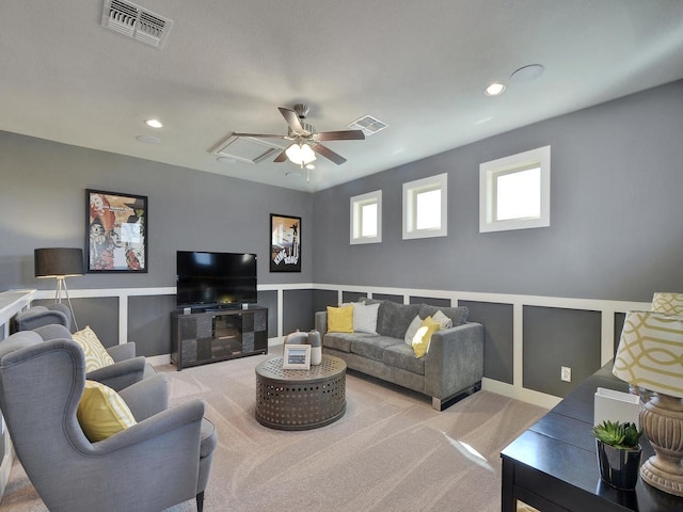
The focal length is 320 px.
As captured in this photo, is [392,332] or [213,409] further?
[392,332]

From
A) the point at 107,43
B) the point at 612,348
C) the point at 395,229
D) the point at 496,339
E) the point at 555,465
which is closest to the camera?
the point at 555,465

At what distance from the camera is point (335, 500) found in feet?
6.12

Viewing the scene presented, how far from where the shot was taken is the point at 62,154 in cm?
385

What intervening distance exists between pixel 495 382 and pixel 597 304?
1.30 meters

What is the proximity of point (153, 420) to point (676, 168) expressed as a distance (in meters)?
3.90

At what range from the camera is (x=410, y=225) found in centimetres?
451

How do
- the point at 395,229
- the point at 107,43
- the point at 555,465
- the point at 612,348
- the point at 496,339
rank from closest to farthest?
1. the point at 555,465
2. the point at 107,43
3. the point at 612,348
4. the point at 496,339
5. the point at 395,229

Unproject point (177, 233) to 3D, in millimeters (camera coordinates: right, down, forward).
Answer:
(-2388, -335, 4684)

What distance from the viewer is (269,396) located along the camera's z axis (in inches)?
107

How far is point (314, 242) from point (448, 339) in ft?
12.0

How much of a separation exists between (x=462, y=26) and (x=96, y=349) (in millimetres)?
3235

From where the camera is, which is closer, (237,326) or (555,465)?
(555,465)

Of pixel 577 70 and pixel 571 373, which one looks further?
pixel 571 373

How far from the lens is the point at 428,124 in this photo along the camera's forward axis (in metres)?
3.30

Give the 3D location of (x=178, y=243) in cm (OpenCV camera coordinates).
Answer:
(-237, -18, 469)

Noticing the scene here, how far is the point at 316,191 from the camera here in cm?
617

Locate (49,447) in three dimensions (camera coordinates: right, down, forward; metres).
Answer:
(-1.12, 0.74, 1.24)

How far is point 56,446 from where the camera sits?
1.25 metres

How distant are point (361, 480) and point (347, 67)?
2.84 meters

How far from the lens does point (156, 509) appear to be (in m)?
1.46

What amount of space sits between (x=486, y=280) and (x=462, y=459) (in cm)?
196

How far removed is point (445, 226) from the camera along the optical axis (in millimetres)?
4043
